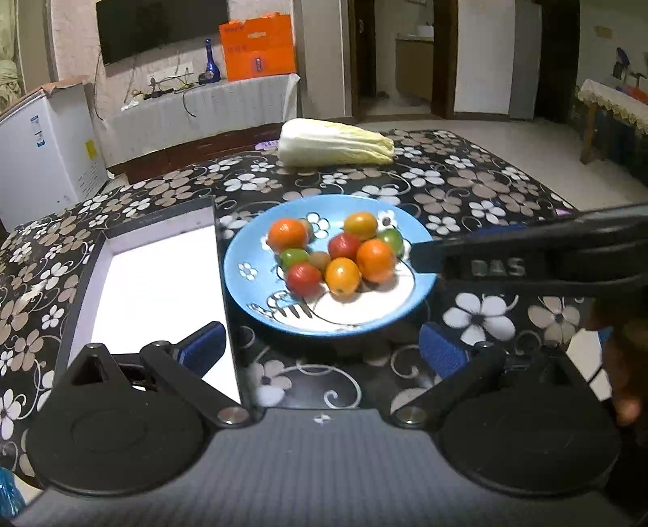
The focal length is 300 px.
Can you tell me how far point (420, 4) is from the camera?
256.2 centimetres

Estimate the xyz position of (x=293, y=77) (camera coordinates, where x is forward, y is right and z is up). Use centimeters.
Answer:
(156.3, -17.6, 104.4)

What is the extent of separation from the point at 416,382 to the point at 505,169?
496mm

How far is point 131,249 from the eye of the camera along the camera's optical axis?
366 mm

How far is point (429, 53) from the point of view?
2479 mm

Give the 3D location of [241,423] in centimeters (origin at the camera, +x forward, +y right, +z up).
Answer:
(5.7, -1.8, -3.7)

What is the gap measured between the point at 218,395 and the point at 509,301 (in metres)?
0.290

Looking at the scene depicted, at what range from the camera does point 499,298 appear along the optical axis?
266 millimetres

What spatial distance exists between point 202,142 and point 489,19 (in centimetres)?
276.6

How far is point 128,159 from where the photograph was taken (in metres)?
1.587

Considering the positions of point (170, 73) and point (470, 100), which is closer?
point (170, 73)

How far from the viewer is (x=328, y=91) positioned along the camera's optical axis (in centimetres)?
205.9

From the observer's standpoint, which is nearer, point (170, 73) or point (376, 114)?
point (170, 73)

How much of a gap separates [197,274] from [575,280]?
0.333 meters

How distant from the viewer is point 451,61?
6.921ft

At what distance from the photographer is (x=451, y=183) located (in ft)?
1.512

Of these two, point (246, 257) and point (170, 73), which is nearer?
point (246, 257)
